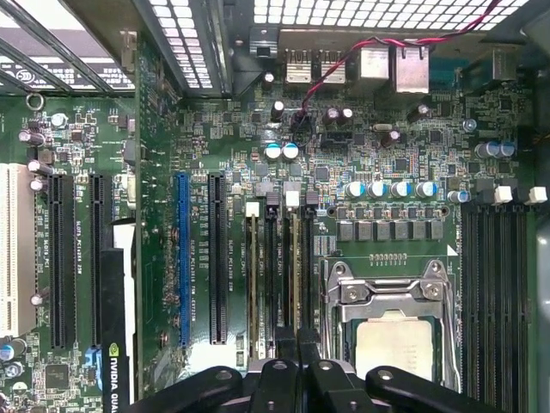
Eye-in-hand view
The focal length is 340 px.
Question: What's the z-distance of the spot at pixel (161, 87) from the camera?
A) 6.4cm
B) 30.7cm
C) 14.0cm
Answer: C

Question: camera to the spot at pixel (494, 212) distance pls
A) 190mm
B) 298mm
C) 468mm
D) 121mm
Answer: A

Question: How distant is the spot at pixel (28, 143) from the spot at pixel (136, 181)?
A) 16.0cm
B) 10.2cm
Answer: B

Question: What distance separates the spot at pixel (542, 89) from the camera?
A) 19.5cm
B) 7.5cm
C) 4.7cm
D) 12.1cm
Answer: A

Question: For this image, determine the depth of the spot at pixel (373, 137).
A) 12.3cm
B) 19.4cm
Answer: B

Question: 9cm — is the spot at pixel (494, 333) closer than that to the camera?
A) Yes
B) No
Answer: B

